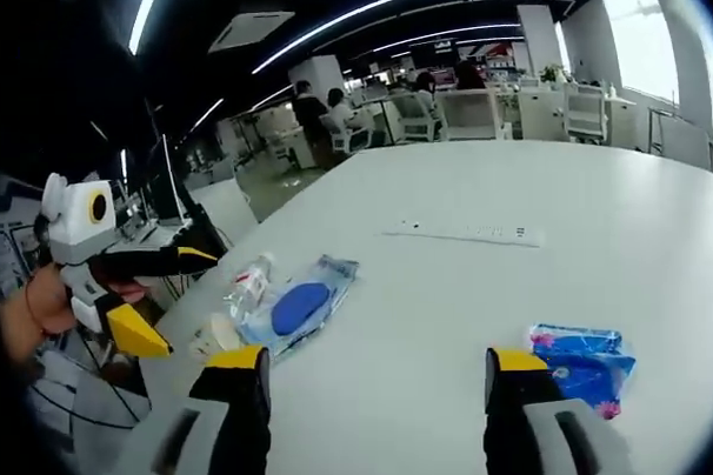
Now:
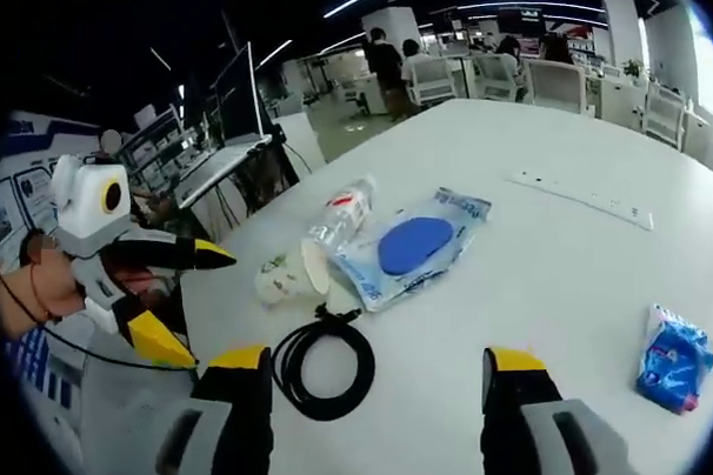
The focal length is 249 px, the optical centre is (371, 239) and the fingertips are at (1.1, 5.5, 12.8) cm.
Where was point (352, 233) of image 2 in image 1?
[254, 303]
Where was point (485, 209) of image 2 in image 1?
[353, 269]
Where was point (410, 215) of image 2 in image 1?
[296, 283]
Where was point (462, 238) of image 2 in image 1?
[334, 298]
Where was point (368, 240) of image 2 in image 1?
[265, 308]
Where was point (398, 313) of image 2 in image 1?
[286, 365]
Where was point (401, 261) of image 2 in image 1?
[288, 323]
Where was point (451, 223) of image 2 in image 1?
[327, 286]
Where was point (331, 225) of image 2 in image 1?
[235, 300]
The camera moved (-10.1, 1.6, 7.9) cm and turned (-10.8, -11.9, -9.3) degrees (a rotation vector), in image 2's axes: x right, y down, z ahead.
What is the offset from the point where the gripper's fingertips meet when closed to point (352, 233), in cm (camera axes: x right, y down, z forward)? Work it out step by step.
Match in image 1: (254, 303)
Lens distortion: too large to triangulate
Estimated depth ≈ 35.9 cm
Right of the camera = (x - centre x) * depth / focal length = (352 - 371) * 35.9 / 249 = -2.7 cm
Down from the camera = (y - centre y) * depth / focal length = (233 - 239) * 35.9 / 249 = -0.9 cm
From the fingertips = (right, down, depth) - fingertips = (-2.7, -0.9, 35.9) - (1.1, 5.5, 12.8) = (-3.8, -6.4, 23.1) cm
Between the fingers? no
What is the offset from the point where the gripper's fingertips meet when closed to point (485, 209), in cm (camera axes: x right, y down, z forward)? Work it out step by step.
Match in image 1: (353, 269)
Lens distortion: too large to triangulate
Estimated depth ≈ 30.8 cm
Right of the camera ≈ 15.3 cm
Down from the camera ≈ -3.9 cm
From the fingertips = (right, down, depth) - fingertips = (15.3, -3.9, 30.8) - (1.1, 5.5, 12.8) = (14.2, -9.4, 18.0) cm
Between the fingers? no
